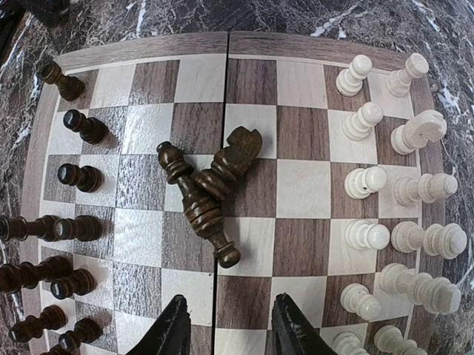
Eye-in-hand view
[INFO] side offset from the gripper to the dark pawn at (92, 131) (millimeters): left by 80
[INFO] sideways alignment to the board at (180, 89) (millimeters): left by 30
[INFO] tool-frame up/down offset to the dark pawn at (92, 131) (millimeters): up by 55
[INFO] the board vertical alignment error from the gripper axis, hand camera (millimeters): up by 74
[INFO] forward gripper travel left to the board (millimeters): 87
